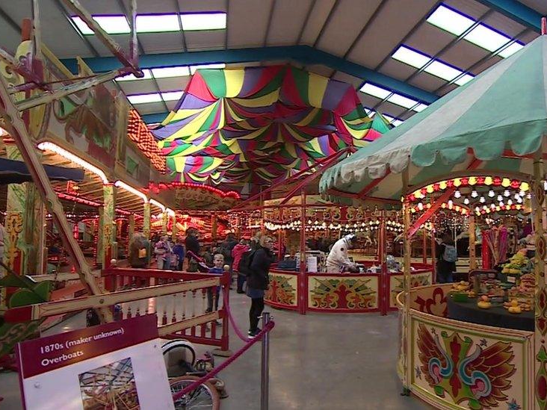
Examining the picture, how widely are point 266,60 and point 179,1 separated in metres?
3.62

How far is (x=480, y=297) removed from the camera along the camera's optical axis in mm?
4630

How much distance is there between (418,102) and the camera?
16.0 m

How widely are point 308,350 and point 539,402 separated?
3.10m

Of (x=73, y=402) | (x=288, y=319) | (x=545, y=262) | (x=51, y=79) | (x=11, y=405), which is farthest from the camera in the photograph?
(x=288, y=319)

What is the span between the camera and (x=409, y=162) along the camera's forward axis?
364 cm

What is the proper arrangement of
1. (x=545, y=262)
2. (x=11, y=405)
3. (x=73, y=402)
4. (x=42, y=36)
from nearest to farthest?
(x=73, y=402) < (x=545, y=262) < (x=11, y=405) < (x=42, y=36)

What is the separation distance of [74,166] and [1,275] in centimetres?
281

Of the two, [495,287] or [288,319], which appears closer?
[495,287]

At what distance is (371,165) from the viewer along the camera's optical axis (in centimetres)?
396

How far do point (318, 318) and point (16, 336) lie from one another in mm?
5872

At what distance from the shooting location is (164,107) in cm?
1753

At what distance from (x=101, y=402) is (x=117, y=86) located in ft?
43.6

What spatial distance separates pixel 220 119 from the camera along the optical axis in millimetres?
10312

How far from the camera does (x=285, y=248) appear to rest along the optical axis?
1700 centimetres

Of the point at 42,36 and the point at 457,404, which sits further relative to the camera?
the point at 42,36

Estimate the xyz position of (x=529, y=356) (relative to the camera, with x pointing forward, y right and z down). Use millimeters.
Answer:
(3405, 1956, 1159)

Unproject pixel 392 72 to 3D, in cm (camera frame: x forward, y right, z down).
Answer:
(1411, 371, -414)

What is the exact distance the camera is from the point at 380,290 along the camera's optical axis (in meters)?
8.79

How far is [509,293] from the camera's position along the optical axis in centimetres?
455

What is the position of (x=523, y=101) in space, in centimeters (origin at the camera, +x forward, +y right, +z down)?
(333, 187, -78)

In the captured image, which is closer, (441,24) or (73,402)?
(73,402)

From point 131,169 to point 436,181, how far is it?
31.3ft
